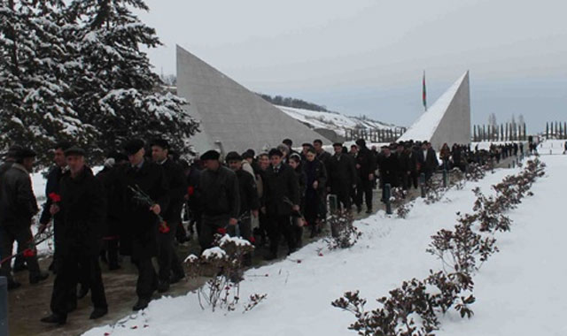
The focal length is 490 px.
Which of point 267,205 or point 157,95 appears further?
point 157,95

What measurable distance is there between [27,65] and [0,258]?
601 centimetres

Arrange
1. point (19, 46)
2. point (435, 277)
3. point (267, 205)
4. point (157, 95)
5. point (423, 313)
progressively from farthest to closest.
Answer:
point (157, 95) → point (19, 46) → point (267, 205) → point (435, 277) → point (423, 313)

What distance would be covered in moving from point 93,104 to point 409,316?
33.8 ft

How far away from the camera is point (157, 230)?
5.12 m

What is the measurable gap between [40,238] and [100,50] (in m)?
5.30

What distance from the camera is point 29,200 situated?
613 centimetres

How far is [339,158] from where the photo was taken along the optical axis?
973 centimetres

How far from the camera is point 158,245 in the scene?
524cm

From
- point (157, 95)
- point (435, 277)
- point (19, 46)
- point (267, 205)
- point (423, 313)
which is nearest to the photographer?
point (423, 313)

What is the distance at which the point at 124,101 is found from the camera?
1204 cm

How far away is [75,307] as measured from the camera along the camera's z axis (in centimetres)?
517

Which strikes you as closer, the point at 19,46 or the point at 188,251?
the point at 188,251

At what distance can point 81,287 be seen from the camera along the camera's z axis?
5.59 m

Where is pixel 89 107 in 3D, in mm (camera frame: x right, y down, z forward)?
(-4971, -1558, 12602)

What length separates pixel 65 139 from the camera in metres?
10.3

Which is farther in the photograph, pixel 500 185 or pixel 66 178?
pixel 500 185

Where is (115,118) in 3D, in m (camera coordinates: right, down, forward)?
(-4.22, -1.24, 12.34)

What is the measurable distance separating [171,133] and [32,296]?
7.62m

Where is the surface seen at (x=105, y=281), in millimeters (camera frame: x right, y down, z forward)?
(-2312, 1482, 6387)

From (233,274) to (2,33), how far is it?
8.65 meters

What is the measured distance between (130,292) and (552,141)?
81.9m

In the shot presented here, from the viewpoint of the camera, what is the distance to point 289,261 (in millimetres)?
7000
